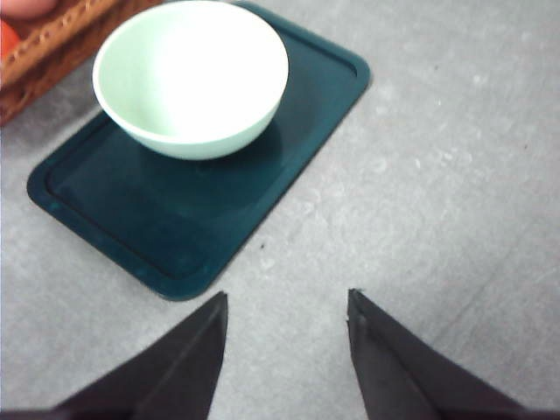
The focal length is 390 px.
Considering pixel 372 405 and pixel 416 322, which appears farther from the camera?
pixel 416 322

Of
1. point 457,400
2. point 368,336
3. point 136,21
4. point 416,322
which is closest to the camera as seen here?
point 457,400

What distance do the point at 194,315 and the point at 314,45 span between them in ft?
1.06

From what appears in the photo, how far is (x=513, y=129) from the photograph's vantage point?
1.124 feet

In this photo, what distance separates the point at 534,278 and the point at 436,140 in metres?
0.13

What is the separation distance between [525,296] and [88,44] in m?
0.40

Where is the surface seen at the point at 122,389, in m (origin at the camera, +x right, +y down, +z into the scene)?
(-0.030, 0.033, 0.072)

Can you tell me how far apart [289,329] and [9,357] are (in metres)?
0.18

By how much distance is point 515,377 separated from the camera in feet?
0.83

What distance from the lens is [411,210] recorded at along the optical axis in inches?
11.98

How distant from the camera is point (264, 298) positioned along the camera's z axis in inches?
10.65

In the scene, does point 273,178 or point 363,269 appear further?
point 273,178

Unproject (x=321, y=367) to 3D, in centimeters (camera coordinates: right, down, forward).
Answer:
(2.2, 10.1, 25.3)

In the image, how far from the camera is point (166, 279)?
0.874ft

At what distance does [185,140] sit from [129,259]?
0.09m

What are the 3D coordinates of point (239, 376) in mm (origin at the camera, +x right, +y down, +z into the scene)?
(-30, 105, 248)

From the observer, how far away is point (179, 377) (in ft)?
0.26

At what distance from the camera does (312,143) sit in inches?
12.58

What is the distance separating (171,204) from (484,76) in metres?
0.30

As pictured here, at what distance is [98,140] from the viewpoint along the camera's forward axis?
319 mm

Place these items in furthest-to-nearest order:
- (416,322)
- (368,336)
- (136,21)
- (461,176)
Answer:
(461,176), (136,21), (416,322), (368,336)

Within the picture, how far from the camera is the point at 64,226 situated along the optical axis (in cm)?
28.8

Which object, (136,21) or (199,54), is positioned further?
(199,54)
